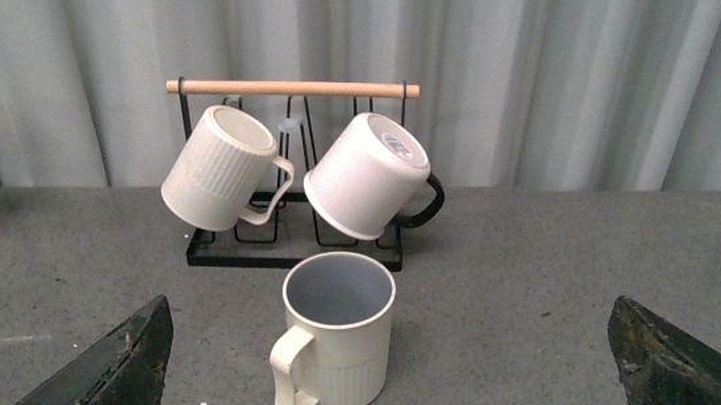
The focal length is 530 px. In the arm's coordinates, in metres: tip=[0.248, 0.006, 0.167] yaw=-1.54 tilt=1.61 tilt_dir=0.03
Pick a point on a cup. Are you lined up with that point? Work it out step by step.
Cup: pixel (331, 356)
Going straight down, the gripper lands: below the image
Error right in the image ~ -0.019 m
Error up in the image ~ 0.195 m
Image right, in the arm's axes = (cos(yaw), sin(yaw)) = (cos(-1.54), sin(-1.54)) = (0.031, -1.000)
Image up, in the arm's axes = (-sin(yaw), cos(yaw)) = (1.000, 0.031)
Move = error right * image right + error up * image up = -0.019 * (0.031, -1.000) + 0.195 * (1.000, 0.031) = (0.194, 0.025) m
Goal = tip + move = (0.248, 0.006) + (0.194, 0.025) = (0.442, 0.031) m
Length of the move = sqrt(0.194**2 + 0.025**2) = 0.196 m
Lined up (within 0.02 m)? 0.196 >= 0.02, so no
